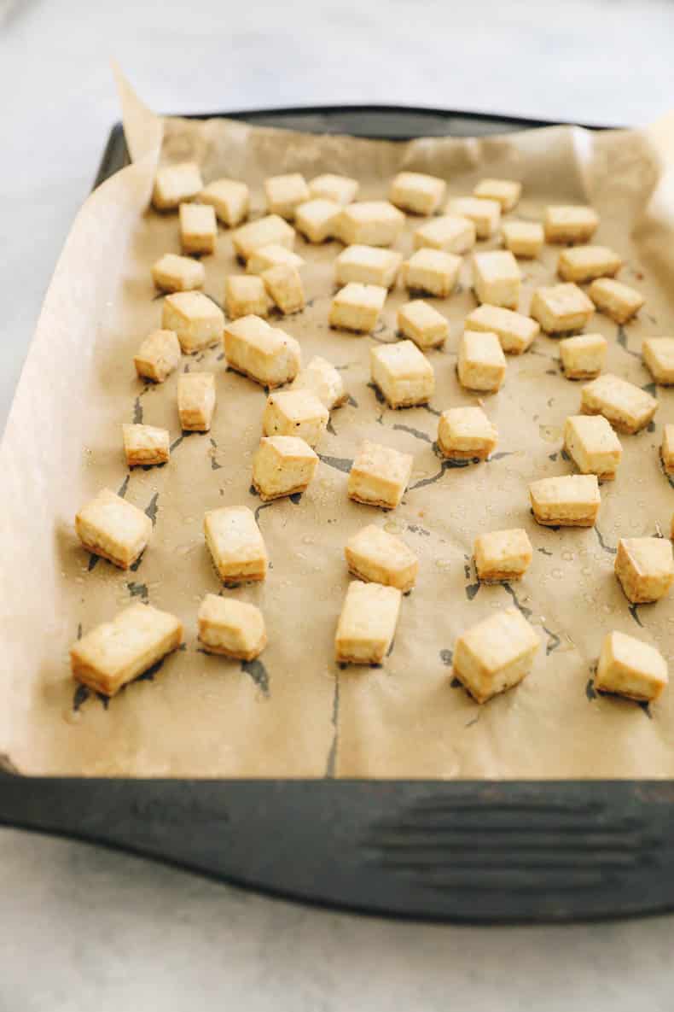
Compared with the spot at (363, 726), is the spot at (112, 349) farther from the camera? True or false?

true

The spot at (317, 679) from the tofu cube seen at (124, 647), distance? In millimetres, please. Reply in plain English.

As the crow flies, the spot at (317, 679) to the tofu cube seen at (124, 647) is 54 mm.

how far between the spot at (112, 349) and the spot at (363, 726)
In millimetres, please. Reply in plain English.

The segment joining the spot at (112, 349) and the spot at (363, 726) has a length of 184 mm.

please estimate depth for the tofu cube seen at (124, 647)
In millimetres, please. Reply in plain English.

Seen from the camera, the tofu cube seen at (124, 647) lies at a depth of 412 mm.

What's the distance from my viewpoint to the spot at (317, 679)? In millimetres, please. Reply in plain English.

The spot at (317, 679) sits 421 mm from the camera.

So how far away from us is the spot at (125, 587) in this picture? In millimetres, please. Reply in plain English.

The depth of the spot at (125, 587) is 443 mm.

